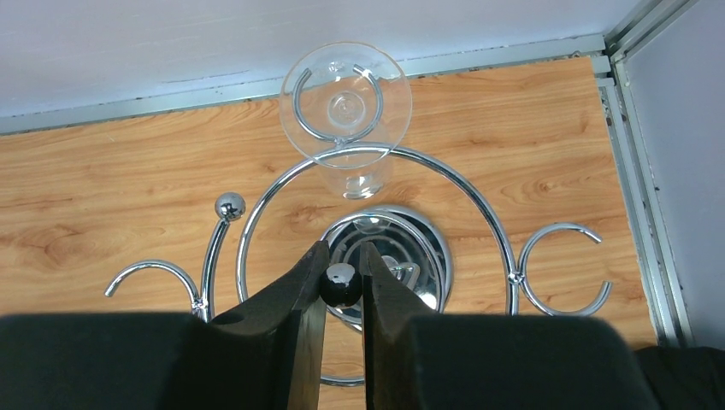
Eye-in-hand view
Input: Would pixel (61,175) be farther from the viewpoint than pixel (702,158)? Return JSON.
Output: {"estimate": true}
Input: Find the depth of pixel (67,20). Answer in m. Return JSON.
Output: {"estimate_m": 0.337}
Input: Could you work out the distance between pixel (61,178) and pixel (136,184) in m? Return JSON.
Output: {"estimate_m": 0.100}
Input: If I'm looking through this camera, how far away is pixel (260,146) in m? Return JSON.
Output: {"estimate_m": 0.445}
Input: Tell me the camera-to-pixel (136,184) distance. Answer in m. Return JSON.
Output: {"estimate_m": 0.447}
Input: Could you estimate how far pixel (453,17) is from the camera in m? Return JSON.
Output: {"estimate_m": 0.396}
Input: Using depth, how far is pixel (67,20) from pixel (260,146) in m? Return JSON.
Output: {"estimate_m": 0.210}
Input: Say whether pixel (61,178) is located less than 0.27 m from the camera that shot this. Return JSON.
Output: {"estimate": false}
